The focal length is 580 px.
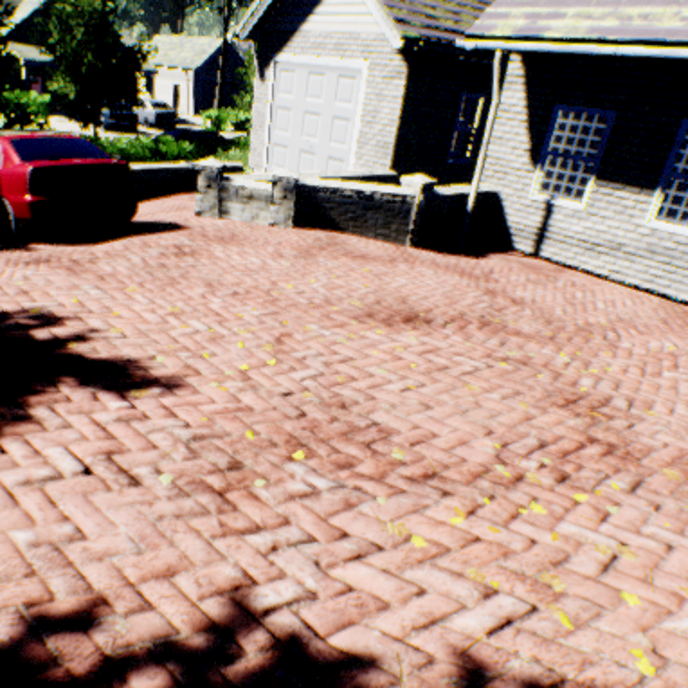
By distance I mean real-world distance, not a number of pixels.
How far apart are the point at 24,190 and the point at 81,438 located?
5499 mm

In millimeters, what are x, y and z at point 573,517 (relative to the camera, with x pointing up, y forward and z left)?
(-1195, 4146, -1536)

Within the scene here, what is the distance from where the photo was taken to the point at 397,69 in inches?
497

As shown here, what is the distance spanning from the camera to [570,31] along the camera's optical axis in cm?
909

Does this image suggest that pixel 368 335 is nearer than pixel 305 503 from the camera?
No

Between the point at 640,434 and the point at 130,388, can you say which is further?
the point at 640,434

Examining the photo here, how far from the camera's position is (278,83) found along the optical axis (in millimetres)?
15302

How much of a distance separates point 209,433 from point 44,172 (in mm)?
5738

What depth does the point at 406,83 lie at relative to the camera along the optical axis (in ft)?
41.4

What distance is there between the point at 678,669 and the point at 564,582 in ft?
2.05

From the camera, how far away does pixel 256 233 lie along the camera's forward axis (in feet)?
31.1

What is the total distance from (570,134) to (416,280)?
4621 mm

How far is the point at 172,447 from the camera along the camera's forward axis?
3957mm

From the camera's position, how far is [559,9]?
9.52 m

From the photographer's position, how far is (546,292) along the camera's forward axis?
30.5ft

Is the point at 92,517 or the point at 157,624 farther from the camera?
the point at 92,517

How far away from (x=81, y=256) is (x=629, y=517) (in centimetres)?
672

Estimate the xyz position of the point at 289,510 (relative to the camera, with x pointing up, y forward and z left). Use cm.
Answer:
(-105, 358, 36)

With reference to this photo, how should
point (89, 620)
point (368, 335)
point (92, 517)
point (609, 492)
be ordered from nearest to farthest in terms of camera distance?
point (89, 620) < point (92, 517) < point (609, 492) < point (368, 335)

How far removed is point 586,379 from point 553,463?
1988mm

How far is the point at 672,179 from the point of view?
9.64 metres

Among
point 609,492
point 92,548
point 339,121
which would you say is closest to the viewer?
point 92,548

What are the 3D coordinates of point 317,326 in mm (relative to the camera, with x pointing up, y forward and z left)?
(175, 6266, 311)
